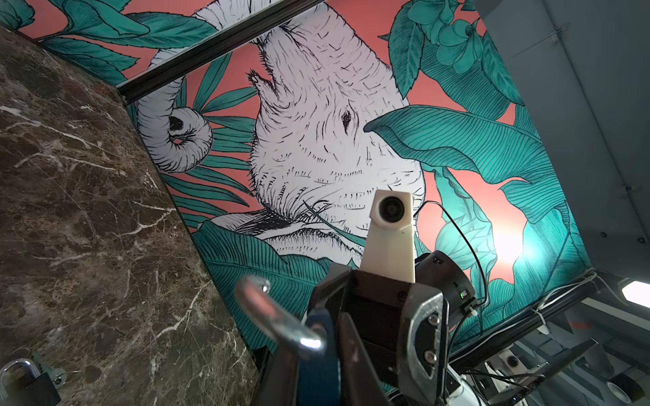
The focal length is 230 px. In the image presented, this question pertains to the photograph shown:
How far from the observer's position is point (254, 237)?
0.624 meters

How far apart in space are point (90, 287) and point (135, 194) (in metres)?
0.196

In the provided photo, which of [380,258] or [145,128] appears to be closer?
[380,258]

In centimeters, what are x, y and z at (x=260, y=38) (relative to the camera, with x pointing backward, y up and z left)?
(-62.4, 40.3, 15.6)

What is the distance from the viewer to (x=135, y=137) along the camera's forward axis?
511 millimetres

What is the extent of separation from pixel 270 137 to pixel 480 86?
0.602 metres

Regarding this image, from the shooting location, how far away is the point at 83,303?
26.6 cm

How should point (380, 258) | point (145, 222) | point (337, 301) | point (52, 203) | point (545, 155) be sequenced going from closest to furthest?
point (337, 301) → point (380, 258) → point (52, 203) → point (145, 222) → point (545, 155)

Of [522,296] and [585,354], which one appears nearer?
[585,354]

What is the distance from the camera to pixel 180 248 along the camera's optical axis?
480 millimetres

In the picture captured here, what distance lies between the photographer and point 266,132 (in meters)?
0.625

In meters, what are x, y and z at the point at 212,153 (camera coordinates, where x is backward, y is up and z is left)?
(-0.619, 0.107, 0.286)

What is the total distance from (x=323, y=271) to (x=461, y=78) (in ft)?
2.075

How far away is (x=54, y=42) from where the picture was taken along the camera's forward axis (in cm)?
42.3

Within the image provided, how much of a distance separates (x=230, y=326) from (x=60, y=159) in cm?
41.2

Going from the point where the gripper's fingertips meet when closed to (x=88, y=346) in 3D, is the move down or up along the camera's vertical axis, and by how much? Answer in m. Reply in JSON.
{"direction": "down", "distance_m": 0.105}

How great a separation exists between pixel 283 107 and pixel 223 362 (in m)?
0.567

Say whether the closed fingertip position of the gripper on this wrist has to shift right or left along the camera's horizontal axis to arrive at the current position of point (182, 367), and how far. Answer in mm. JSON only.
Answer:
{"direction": "left", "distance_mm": 208}

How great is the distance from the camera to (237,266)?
2.041 feet

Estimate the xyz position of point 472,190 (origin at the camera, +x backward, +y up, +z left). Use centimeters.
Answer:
(-64.0, 1.3, -43.5)

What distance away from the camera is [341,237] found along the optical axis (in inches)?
24.87

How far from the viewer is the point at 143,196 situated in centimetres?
44.6

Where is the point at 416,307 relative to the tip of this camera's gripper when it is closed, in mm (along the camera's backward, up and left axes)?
(-39, -10, -58)

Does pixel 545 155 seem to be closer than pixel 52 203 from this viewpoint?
No

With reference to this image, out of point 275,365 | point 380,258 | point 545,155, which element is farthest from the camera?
point 545,155

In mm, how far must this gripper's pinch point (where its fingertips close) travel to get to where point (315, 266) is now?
552

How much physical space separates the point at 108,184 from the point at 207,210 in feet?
0.817
